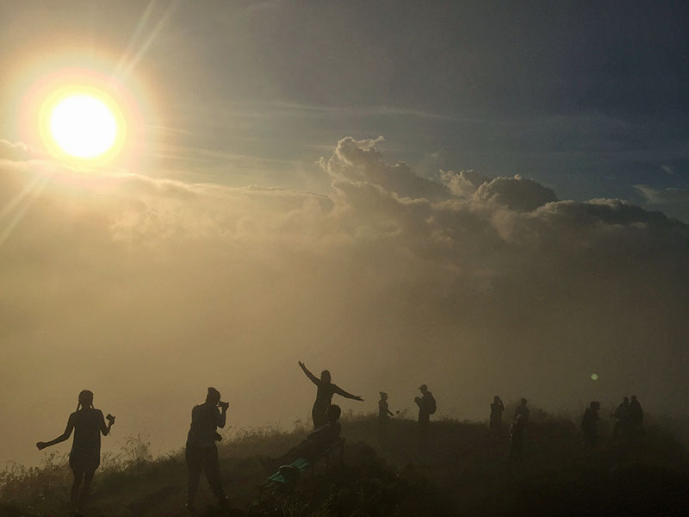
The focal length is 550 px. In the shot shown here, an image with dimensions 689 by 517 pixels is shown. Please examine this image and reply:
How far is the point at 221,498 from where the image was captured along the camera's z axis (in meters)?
9.84

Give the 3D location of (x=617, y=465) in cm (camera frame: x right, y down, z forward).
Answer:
(802, 607, 1611)

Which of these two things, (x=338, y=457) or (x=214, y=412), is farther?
(x=338, y=457)

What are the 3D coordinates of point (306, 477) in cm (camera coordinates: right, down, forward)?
(-78, 447, 1120)

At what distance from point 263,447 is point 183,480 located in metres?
5.18

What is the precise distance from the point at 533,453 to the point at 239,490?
1190 centimetres

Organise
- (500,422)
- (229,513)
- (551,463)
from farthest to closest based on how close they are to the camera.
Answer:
1. (500,422)
2. (551,463)
3. (229,513)

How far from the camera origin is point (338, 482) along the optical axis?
36.4ft

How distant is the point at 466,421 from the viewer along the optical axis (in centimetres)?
2427

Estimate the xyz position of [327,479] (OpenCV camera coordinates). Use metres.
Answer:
(-0.34, 4.50, 11.20)

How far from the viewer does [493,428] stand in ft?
75.3

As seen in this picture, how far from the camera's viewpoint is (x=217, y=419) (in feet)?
34.0

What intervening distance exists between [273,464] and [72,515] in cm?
372

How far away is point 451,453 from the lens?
63.2 feet

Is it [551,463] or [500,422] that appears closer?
[551,463]

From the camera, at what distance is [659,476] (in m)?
15.1

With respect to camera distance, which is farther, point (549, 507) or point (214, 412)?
point (549, 507)

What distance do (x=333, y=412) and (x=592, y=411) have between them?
1325 cm

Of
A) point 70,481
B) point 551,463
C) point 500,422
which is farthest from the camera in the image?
point 500,422

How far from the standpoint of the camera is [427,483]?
41.2 feet

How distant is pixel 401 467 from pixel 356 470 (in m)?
6.55

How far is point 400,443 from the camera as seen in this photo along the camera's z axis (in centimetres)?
2058

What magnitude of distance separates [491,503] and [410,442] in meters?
6.98
